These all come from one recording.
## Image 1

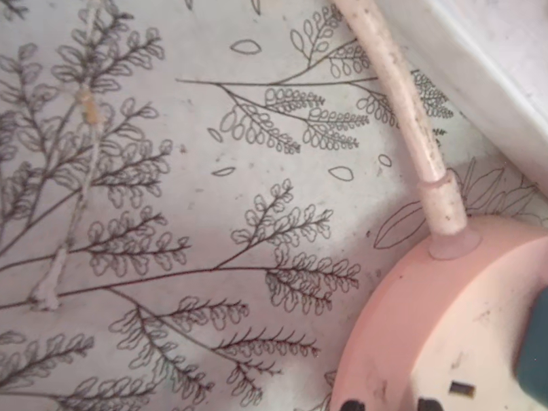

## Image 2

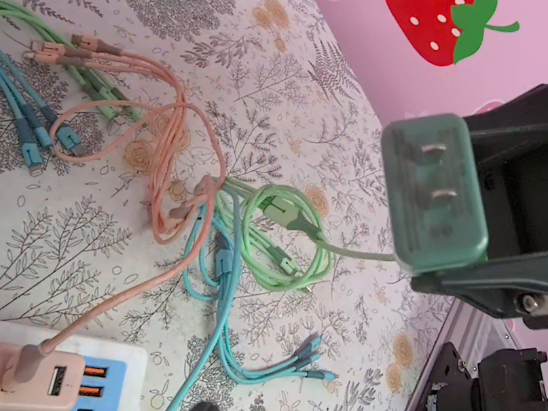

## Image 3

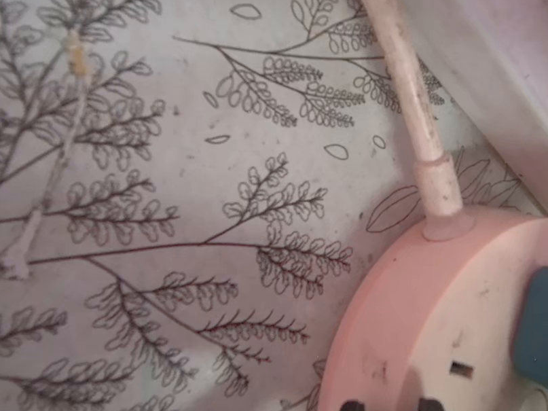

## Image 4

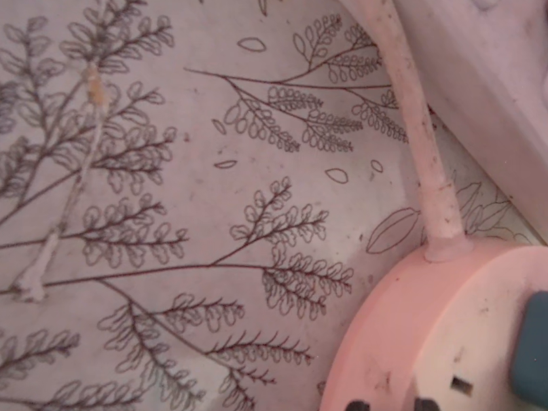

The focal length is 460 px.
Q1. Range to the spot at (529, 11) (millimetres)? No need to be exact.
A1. 108 mm

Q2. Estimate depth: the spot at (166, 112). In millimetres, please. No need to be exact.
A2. 104 mm

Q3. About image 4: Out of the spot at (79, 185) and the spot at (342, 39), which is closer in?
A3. the spot at (79, 185)

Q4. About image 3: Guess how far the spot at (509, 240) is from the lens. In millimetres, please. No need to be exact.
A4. 102 mm

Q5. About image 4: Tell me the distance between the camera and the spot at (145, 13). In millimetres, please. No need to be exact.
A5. 102 mm

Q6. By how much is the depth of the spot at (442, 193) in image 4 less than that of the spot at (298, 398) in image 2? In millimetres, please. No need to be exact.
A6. 325 mm

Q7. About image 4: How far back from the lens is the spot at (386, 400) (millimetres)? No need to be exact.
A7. 100 mm

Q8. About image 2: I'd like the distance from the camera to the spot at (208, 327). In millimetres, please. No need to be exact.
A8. 406 mm

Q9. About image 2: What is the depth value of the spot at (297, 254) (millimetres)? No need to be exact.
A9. 498 mm

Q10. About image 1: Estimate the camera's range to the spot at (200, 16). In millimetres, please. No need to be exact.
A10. 105 mm

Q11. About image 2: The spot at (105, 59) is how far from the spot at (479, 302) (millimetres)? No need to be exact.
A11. 361 mm

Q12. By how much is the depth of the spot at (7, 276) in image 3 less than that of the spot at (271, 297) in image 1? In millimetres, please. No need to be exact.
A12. 24 mm

